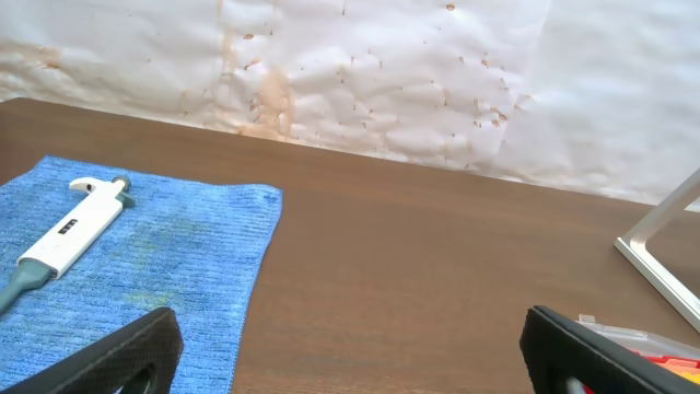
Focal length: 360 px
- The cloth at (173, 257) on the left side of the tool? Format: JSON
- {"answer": true}
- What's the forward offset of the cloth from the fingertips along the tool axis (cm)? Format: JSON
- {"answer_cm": 18.9}
